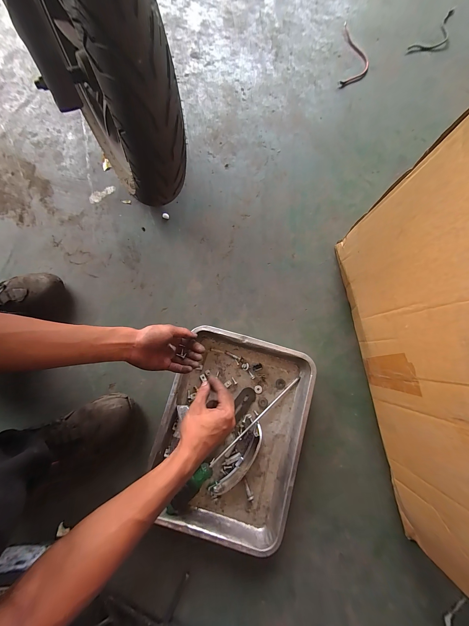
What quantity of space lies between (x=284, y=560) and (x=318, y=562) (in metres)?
0.070

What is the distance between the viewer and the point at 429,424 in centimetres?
37.1

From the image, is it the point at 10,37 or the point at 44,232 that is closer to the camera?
the point at 44,232

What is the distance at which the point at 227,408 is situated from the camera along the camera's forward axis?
0.399 m

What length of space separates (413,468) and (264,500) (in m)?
0.293

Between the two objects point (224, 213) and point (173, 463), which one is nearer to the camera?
point (173, 463)

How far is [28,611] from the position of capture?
0.815 feet

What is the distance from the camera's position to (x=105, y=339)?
0.377 metres

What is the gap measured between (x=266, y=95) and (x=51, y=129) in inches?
24.18

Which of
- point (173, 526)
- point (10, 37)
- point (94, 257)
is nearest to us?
point (173, 526)

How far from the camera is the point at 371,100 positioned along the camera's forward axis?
2.318ft

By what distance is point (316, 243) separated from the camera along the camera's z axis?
0.621 metres

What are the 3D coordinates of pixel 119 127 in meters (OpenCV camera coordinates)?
(-0.163, -0.262, 0.330)

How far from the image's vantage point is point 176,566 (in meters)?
0.467

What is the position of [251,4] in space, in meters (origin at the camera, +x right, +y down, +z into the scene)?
(0.052, -0.991, 0.757)

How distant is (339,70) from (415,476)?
3.518 ft

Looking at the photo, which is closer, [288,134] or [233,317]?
[233,317]

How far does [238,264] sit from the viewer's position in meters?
0.603

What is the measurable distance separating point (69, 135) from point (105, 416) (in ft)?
2.390

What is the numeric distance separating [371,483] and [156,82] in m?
0.810

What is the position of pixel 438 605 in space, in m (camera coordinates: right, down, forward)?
(0.406, 0.583, 0.473)

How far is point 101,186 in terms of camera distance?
61.3cm

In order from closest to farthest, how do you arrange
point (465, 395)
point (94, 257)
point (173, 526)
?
point (465, 395)
point (173, 526)
point (94, 257)
